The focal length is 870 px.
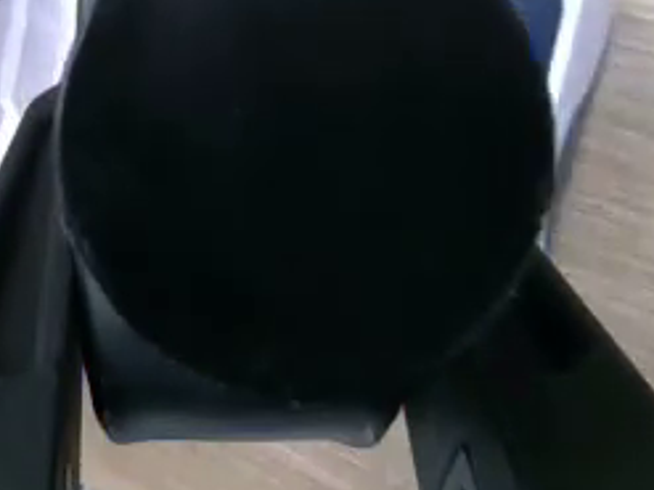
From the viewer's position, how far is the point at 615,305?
0.27 metres

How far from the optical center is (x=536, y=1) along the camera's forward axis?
9.32 inches

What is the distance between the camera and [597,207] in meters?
0.27

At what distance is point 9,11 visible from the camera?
333 mm

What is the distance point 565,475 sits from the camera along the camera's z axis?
81 millimetres

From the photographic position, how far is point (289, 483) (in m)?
0.31

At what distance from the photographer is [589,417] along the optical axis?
8.6 centimetres

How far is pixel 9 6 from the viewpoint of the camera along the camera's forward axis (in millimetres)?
332

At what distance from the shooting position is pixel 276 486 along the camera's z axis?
308 millimetres
